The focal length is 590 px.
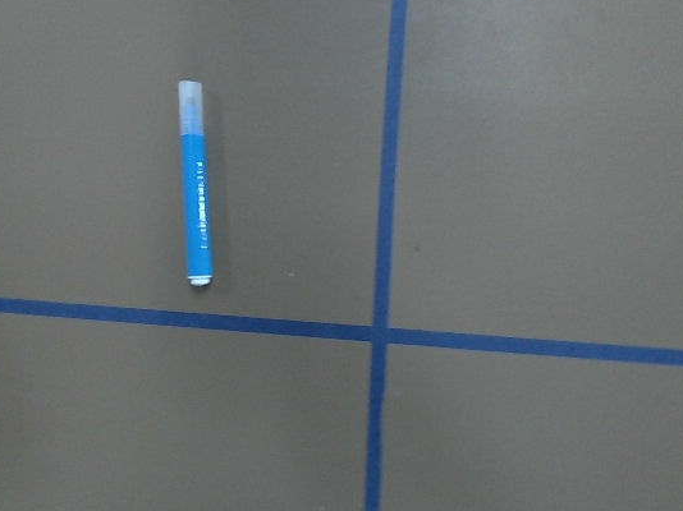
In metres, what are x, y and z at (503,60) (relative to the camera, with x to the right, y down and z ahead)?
(0.104, -0.125, 0.376)

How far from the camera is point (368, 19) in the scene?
383 mm

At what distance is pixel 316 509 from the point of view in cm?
38.6

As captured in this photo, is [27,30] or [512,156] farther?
[27,30]

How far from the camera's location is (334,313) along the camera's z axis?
1.263 feet

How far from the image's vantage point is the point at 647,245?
368 millimetres

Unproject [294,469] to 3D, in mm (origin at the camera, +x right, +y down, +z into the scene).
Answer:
(-30, 139, 387)

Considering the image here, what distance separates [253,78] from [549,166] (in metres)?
0.200

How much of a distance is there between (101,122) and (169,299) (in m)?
0.131

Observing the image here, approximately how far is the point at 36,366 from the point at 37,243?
0.275 feet

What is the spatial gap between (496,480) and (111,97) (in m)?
0.357

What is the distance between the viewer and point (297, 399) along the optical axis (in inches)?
15.23

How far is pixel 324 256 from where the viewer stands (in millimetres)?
385

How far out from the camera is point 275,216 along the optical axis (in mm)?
388

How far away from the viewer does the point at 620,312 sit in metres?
0.370

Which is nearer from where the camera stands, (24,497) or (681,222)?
(681,222)

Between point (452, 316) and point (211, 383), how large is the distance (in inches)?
6.43

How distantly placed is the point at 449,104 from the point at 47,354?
1.040ft

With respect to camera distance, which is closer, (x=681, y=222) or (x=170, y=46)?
(x=681, y=222)

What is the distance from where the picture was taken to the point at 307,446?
0.386 meters

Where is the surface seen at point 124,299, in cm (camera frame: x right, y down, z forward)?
(-14.6, 3.0, 39.6)
